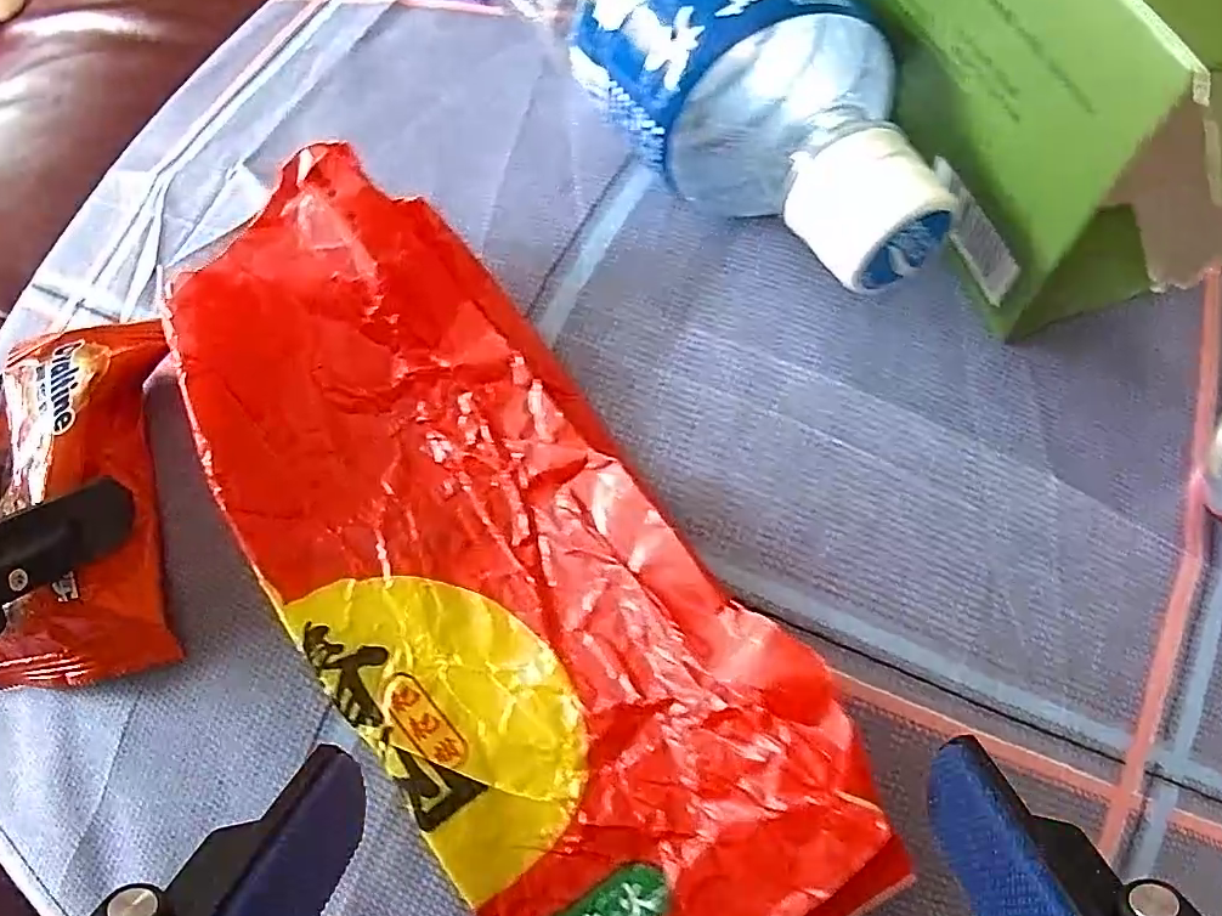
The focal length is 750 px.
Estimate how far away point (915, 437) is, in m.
0.158
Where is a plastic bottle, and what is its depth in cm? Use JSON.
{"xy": [717, 82], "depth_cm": 12.5}
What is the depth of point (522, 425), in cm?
15.7
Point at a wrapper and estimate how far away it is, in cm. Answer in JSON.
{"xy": [85, 604], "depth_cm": 13.9}
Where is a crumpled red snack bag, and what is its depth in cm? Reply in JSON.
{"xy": [512, 591], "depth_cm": 15.1}
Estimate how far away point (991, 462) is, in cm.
15.5
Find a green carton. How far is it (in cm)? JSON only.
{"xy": [1058, 33], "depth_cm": 9.0}
